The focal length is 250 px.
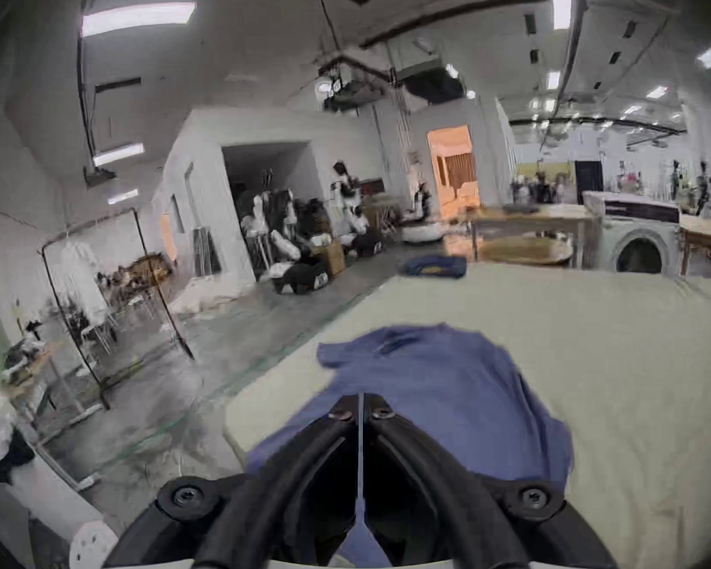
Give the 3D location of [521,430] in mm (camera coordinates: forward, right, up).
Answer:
(287, 264, -231)

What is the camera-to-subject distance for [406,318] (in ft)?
2.337

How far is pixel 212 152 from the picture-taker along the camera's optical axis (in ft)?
10.056

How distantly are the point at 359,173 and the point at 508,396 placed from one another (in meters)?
5.647

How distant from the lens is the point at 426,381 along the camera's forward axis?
1.510 feet

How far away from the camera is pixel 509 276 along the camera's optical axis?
0.848 m

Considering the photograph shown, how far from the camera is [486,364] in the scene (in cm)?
45.0

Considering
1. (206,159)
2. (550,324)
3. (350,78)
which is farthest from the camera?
(350,78)

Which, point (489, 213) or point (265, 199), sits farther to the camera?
point (265, 199)

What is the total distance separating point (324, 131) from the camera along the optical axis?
15.016ft

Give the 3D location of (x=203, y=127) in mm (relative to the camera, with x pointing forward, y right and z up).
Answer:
(2865, -2376, 2455)

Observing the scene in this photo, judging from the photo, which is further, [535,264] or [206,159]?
[206,159]

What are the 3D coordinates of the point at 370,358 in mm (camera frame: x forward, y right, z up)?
(569, 35, -175)

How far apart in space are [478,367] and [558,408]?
188 millimetres

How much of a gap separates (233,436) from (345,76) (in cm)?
598.3

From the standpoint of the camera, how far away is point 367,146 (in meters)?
5.422

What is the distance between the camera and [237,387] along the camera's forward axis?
1.419 meters

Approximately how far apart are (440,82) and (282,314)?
17.260 feet

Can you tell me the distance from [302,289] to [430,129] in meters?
5.381

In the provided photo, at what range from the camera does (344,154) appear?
16.331 feet

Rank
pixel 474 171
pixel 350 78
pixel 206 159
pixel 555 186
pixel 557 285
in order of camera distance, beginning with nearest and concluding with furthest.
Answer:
pixel 557 285, pixel 555 186, pixel 206 159, pixel 350 78, pixel 474 171

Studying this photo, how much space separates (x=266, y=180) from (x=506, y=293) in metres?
2.773

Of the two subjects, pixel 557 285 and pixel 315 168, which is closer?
pixel 557 285
